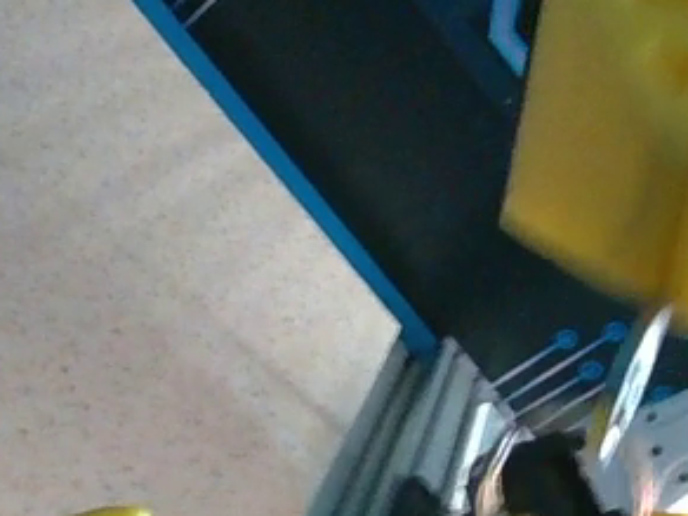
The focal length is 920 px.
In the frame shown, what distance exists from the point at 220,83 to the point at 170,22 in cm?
6.8

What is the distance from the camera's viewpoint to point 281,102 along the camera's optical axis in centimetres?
81.6

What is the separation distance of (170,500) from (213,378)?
0.322 feet

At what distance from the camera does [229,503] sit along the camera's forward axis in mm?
494

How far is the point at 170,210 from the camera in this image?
24.18 inches

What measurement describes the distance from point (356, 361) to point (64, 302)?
0.26m

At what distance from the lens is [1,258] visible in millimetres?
470

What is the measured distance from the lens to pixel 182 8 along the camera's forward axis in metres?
0.81

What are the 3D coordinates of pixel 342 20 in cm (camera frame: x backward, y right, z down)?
(-77.9, -0.1, -20.4)

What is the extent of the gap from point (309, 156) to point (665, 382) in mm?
366

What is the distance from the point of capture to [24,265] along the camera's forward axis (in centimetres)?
48.0

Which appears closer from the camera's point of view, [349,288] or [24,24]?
[24,24]

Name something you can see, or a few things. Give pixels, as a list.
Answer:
- thin key (639, 371)

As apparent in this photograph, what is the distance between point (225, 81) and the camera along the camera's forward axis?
81.8 cm

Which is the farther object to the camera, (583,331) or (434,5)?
(583,331)

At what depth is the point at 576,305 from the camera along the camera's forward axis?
798 mm

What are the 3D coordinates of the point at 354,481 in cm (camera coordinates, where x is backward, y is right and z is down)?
(-59.5, 0.7, 14.3)

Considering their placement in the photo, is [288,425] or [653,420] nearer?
[653,420]
